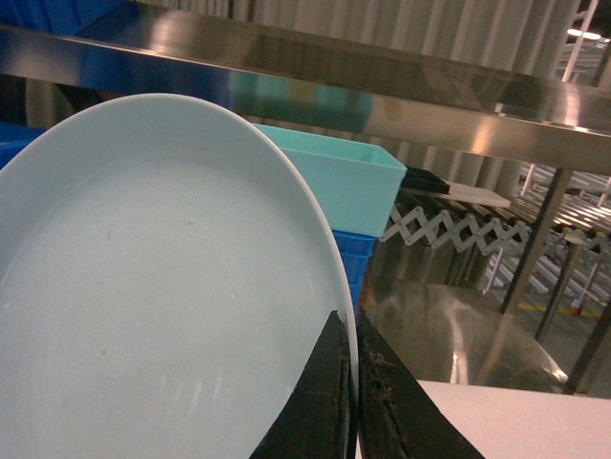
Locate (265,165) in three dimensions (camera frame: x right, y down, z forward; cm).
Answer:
(-1.3, -2.1, 11.3)

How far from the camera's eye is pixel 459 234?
1.621 meters

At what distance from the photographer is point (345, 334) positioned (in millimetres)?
86

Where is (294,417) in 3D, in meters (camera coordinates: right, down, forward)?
(-0.003, 0.031, 0.066)

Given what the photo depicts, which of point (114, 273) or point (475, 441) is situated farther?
point (475, 441)

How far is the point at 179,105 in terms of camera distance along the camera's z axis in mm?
121

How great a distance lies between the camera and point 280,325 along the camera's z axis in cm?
10.8

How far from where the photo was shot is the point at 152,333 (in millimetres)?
129

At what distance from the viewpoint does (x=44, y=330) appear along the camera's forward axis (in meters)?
0.140

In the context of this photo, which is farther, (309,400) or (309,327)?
(309,327)

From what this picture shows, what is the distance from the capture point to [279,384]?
4.11 inches

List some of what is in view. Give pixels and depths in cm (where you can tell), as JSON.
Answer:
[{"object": "blue tray", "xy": [353, 260], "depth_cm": 57.1}, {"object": "shelf", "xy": [383, 86]}]

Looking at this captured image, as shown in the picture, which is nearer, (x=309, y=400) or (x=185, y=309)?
(x=309, y=400)

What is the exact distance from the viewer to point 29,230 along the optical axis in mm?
149

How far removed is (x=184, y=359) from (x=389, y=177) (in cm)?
43.9

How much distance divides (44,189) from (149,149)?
0.046 meters

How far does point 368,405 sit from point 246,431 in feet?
0.140
